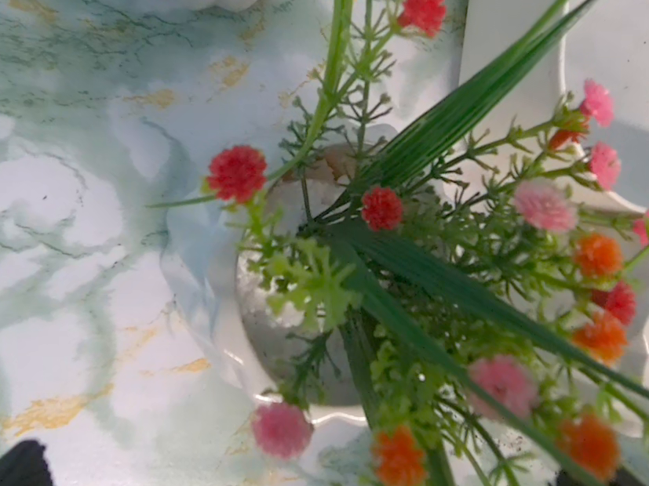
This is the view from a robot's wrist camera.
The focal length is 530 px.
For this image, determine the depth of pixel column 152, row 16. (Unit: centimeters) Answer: 20.2 cm
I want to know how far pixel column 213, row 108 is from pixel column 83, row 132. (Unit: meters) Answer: 0.052 m
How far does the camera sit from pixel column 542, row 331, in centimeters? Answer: 9.6 cm
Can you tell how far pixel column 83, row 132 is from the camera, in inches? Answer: 7.7 in
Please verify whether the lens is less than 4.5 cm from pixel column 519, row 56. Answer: no
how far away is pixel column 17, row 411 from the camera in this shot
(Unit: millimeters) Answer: 195 mm
